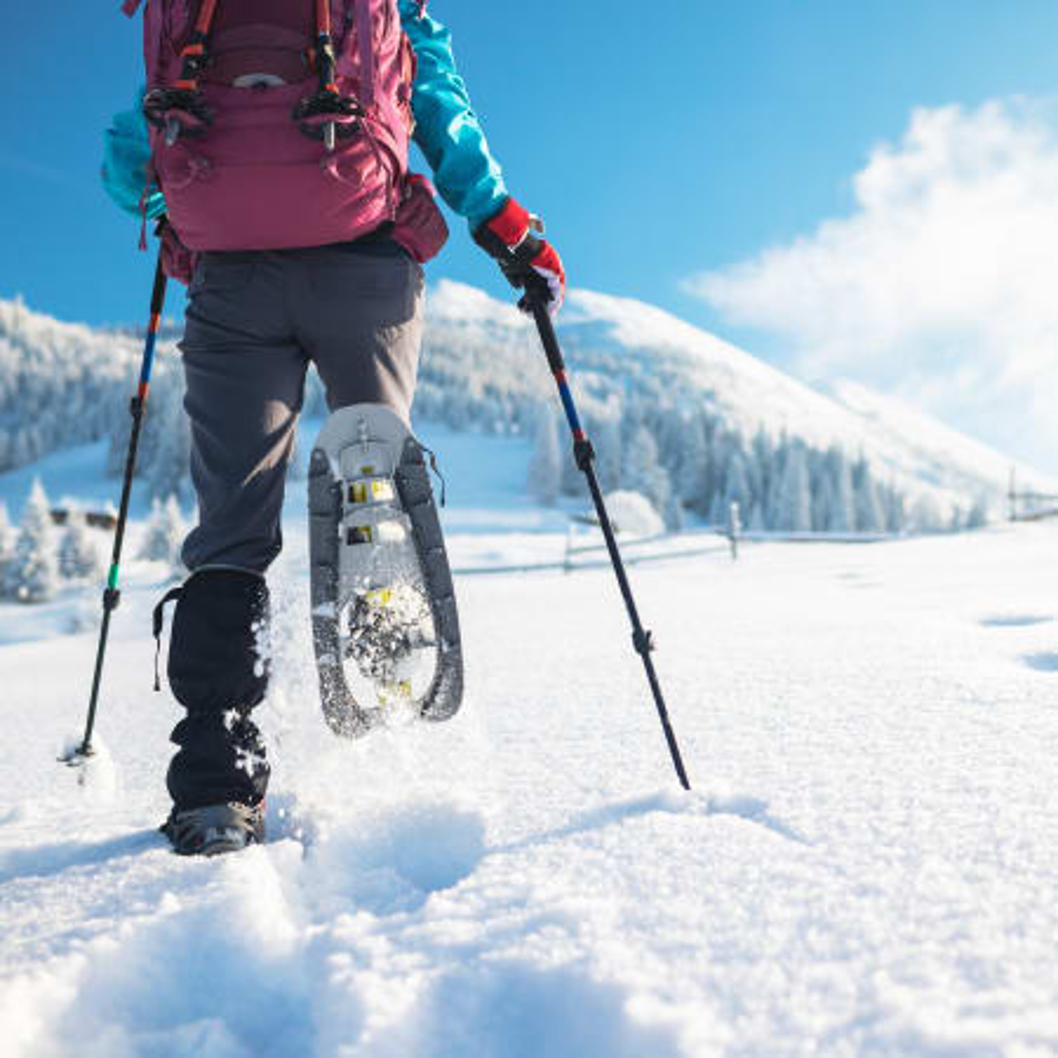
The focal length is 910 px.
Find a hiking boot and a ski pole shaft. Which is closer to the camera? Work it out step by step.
Hiking boot: pixel (215, 828), depth ≈ 114.8 cm
Ski pole shaft: pixel (128, 494), depth ≈ 160.3 cm
Depths: 114.8 < 160.3
Answer: hiking boot
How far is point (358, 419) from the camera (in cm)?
140.8
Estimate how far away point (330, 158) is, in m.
1.241
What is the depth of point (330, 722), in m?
1.355
